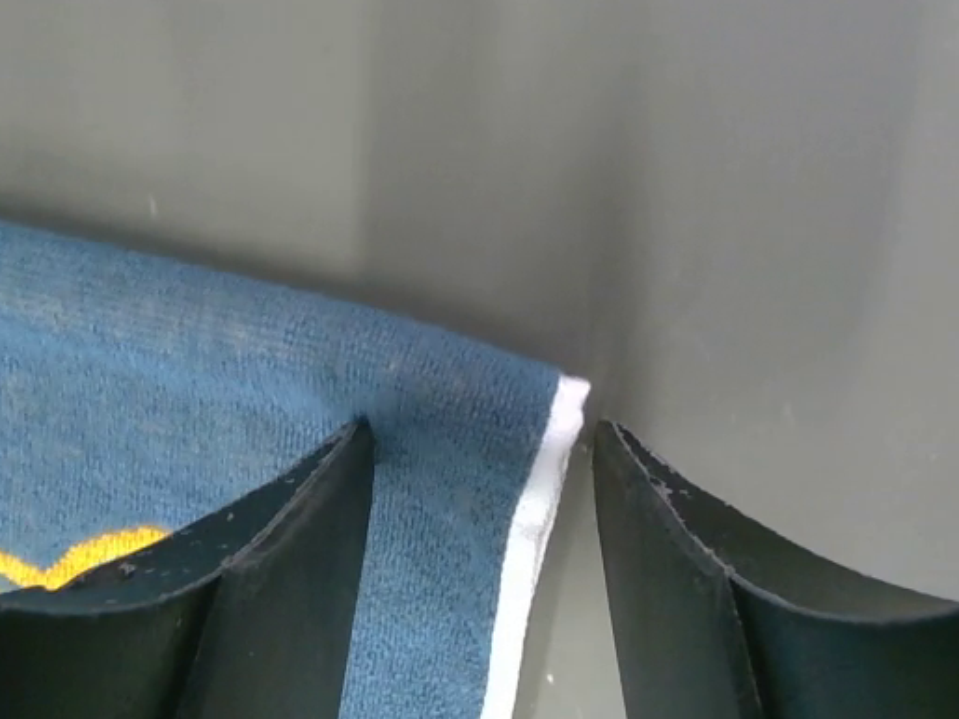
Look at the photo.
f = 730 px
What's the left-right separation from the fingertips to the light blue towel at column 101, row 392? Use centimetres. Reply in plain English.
The lateral shift required before the jaws line up with the light blue towel at column 101, row 392 is 8.3 cm to the left.

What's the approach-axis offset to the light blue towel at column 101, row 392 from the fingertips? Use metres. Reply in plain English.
The approach depth from the fingertips to the light blue towel at column 101, row 392 is about 0.012 m.

